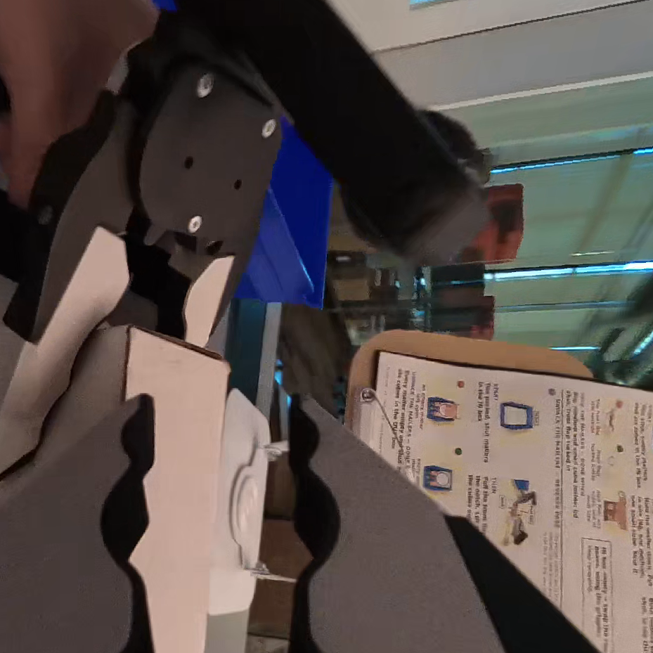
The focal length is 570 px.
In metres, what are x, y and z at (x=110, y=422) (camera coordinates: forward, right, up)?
(0.112, -0.046, -0.020)

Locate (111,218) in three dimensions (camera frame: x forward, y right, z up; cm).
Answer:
(17.0, -6.5, 3.0)

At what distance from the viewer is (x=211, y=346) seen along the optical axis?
20.47 inches

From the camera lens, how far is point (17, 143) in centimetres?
17.9

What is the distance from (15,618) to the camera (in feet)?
0.208

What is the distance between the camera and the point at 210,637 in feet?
1.603

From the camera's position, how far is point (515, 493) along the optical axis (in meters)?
0.517

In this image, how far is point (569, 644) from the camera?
72mm

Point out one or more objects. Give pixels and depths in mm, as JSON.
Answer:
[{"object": "box", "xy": [178, 433], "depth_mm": 187}, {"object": "board", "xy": [577, 542], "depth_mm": 511}]

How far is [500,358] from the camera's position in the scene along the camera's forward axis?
0.572m

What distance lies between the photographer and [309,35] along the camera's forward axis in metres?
0.163
